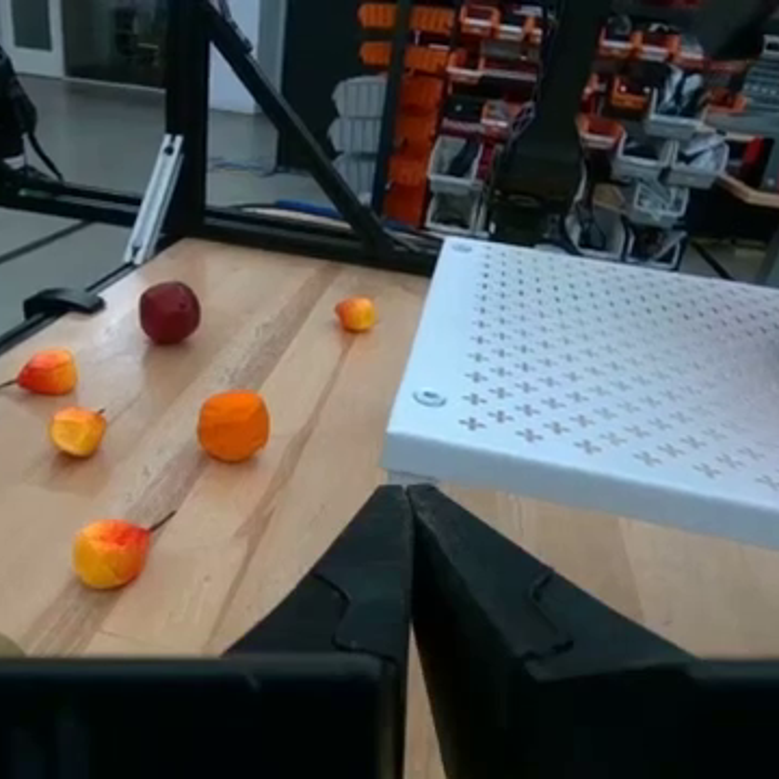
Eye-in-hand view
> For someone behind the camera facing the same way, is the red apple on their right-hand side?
No
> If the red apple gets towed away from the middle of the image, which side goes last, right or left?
Right
